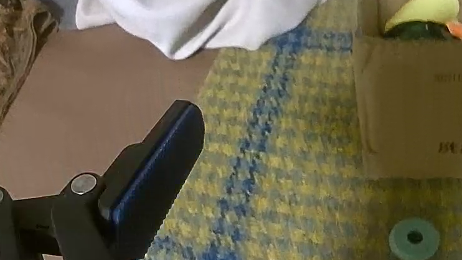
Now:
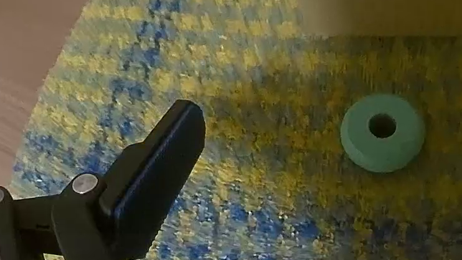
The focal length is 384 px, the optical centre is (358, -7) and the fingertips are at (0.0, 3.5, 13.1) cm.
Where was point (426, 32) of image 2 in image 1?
[442, 175]
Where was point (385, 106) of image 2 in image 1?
[416, 225]
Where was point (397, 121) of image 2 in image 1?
[423, 234]
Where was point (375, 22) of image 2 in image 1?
[410, 172]
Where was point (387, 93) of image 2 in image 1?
[417, 217]
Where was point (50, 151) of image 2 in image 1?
[169, 248]
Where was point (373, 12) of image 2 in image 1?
[410, 168]
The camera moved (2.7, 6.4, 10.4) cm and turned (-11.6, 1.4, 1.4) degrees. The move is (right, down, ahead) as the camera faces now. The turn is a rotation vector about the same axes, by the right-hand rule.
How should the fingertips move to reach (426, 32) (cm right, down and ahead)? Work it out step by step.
Match in image 1: (442, 175)
Lens distortion: too large to triangulate
Depth by eye ≈ 18.9 cm
Right of the camera = (x - centre x) × depth / focal length = (426 - 358) × 18.9 / 384 = 3.3 cm
Down from the camera = (y - centre y) × depth / focal length = (32 - (-7)) × 18.9 / 384 = 1.9 cm
From the fingertips = (right, down, depth) - fingertips = (3.3, 1.9, 18.9) - (0.0, 3.5, 13.1) = (3.3, -1.6, 5.8) cm
If I closed now, would that point be between the fingertips? no
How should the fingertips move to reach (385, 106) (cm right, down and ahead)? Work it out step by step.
Match in image 1: (416, 225)
Lens distortion: too large to triangulate
Depth by eye ≈ 15.7 cm
Right of the camera ≈ 1.1 cm
Down from the camera ≈ 4.8 cm
From the fingertips = (right, down, depth) - fingertips = (1.1, 4.8, 15.7) - (0.0, 3.5, 13.1) = (1.1, 1.3, 2.6) cm
If I closed now, would that point be between the fingertips? no
